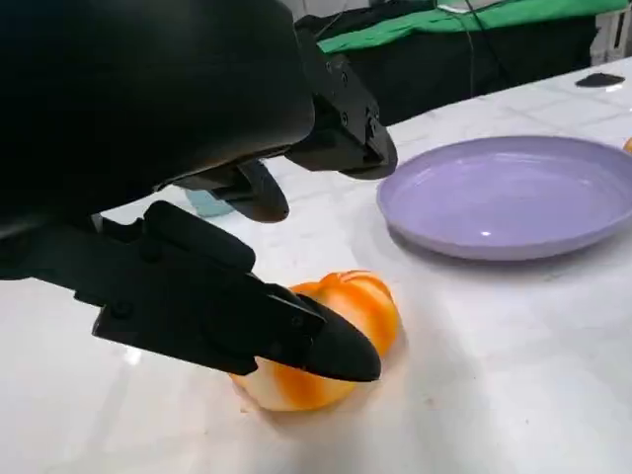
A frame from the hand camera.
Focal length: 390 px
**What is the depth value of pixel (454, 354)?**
21.6 cm

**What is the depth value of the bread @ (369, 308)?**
20.1 cm

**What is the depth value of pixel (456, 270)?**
27.7 cm

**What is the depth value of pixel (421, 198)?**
36.0 cm

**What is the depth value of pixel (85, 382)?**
26.4 cm

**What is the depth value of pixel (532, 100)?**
55.9 cm

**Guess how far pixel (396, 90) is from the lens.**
85.7 cm

